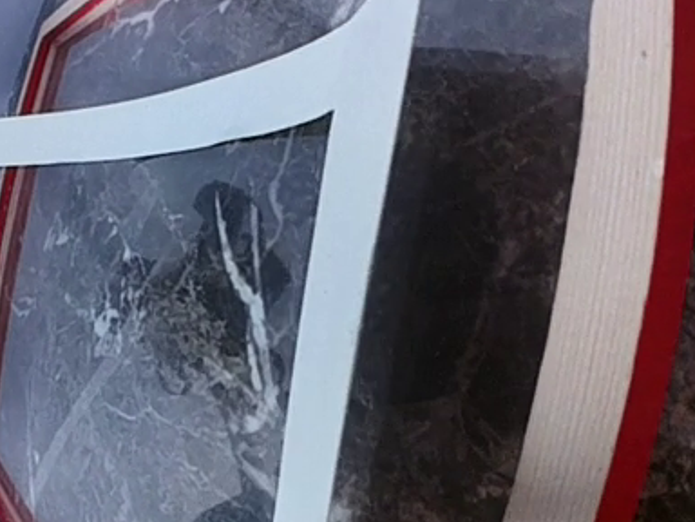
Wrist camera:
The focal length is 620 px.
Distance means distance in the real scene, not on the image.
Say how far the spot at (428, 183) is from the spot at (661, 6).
6.9 centimetres
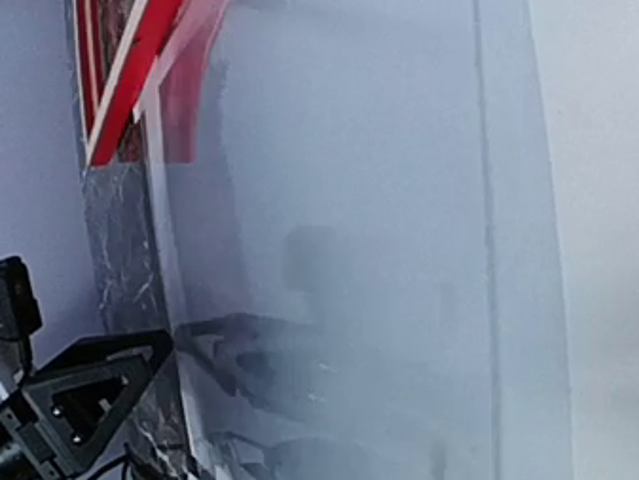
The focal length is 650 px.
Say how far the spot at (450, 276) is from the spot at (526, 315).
2.8 centimetres
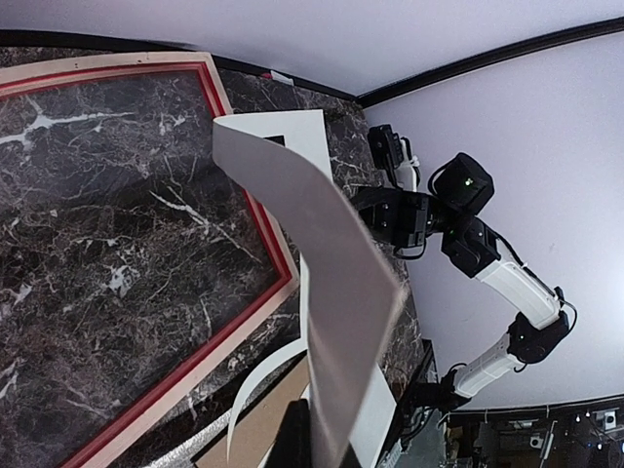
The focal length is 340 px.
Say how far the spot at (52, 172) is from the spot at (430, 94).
85.6 centimetres
